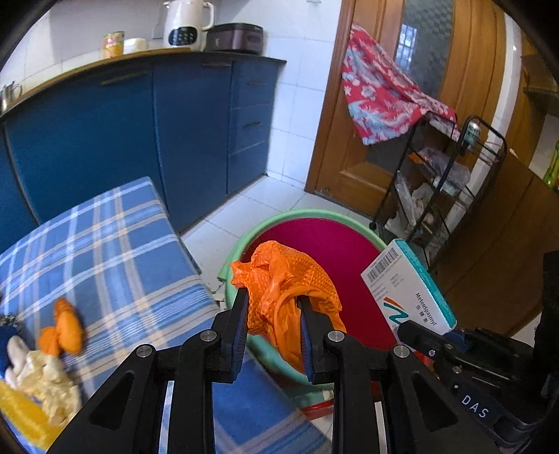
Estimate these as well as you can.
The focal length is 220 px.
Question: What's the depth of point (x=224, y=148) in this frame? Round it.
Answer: Its depth is about 0.93 metres.

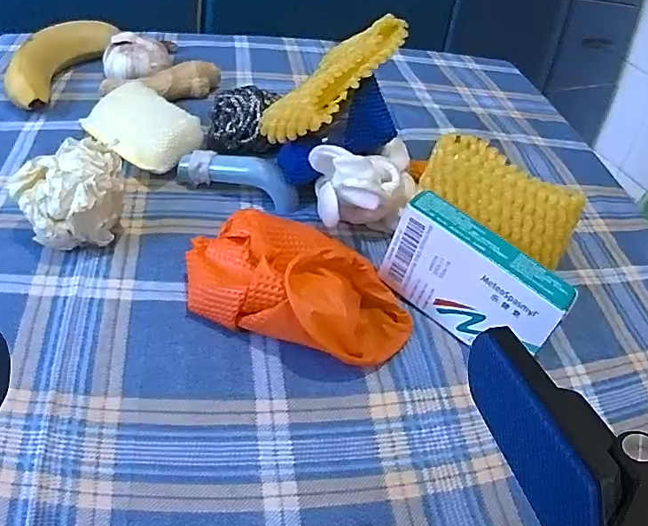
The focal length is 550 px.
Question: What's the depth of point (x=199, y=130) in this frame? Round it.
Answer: Its depth is about 0.32 metres.

